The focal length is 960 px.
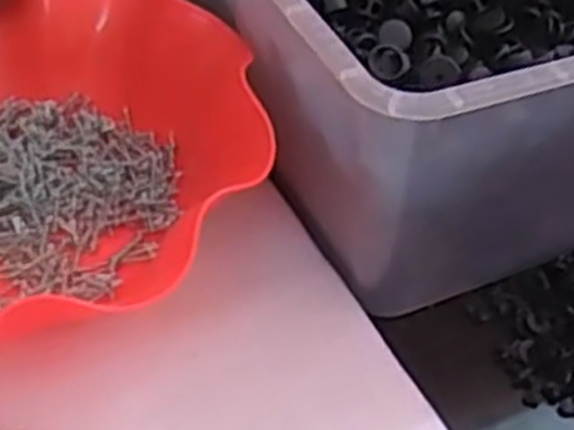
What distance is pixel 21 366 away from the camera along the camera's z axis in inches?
15.35

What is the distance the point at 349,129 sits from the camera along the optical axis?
1.201 ft

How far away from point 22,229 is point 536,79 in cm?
23.9

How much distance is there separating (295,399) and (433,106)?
0.137 meters

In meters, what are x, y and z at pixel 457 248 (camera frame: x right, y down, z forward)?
(0.074, 0.014, 0.410)

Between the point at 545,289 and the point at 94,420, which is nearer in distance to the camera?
the point at 94,420

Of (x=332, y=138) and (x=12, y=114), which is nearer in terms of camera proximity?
(x=332, y=138)

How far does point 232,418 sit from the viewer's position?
37.8 centimetres

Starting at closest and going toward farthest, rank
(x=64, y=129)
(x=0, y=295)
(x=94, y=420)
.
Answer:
1. (x=94, y=420)
2. (x=0, y=295)
3. (x=64, y=129)

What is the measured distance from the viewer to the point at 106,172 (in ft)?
1.520

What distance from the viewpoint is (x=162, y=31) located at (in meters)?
0.473

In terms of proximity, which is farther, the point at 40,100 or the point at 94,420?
the point at 40,100

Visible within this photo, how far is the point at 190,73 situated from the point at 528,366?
0.210 meters

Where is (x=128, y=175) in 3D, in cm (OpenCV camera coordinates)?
(-7.5, -1.9, 46.2)

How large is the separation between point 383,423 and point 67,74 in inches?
9.63

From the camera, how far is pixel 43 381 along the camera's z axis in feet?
1.271

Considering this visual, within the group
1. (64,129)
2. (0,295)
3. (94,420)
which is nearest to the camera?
(94,420)

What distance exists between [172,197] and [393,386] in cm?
13.6

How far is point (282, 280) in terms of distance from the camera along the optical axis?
426 millimetres

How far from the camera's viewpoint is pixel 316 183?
0.428 meters

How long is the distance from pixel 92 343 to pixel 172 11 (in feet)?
0.550

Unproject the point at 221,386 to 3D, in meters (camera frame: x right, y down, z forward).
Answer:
(-0.026, 0.069, 0.390)

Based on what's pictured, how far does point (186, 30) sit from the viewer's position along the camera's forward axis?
46.7cm
